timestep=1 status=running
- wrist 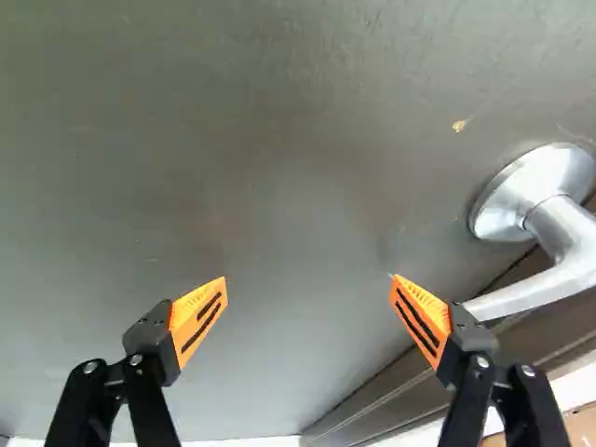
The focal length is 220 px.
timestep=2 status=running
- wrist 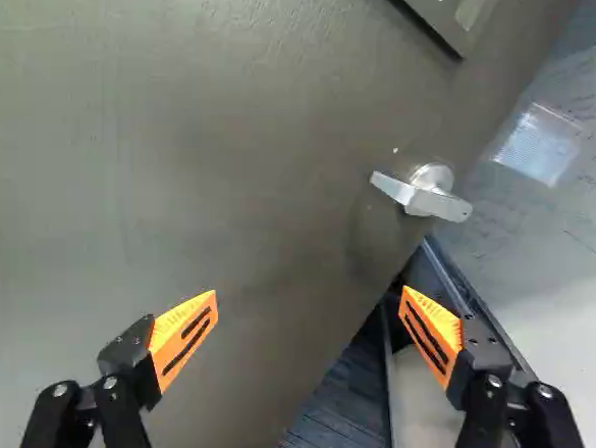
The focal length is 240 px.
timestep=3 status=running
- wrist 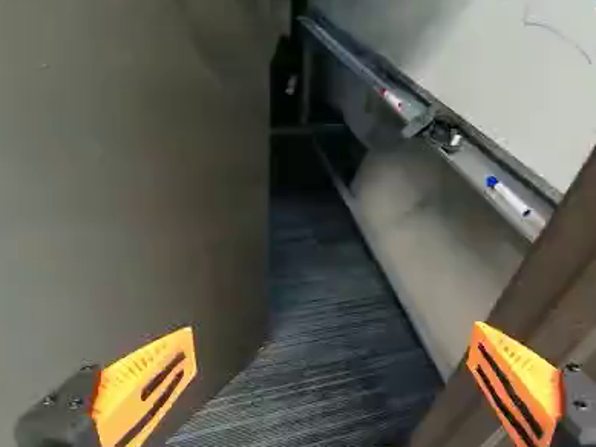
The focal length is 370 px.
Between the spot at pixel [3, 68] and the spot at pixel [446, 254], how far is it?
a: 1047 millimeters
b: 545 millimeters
a

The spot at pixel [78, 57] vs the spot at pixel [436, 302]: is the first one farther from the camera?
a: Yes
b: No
b

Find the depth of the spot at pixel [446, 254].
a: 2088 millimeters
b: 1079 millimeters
b

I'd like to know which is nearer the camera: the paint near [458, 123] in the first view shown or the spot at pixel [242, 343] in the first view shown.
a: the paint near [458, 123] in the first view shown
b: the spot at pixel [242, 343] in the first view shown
a

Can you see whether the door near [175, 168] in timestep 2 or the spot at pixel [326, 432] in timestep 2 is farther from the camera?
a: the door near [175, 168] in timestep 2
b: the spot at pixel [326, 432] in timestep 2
b

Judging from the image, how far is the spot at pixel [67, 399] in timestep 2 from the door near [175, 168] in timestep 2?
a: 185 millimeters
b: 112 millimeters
a

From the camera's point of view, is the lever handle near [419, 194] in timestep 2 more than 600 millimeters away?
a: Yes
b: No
b

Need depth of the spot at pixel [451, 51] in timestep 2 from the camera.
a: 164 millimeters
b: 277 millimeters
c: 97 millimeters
b

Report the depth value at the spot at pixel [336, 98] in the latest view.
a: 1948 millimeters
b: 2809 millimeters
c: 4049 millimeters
a

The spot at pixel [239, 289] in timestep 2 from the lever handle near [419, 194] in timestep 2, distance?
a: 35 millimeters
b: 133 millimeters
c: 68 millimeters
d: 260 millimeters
d

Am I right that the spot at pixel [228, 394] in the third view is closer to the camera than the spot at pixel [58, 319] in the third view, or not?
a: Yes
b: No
b

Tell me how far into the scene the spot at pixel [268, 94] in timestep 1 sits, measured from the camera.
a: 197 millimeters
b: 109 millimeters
b

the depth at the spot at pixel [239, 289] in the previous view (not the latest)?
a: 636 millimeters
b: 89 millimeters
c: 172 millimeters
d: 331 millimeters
d

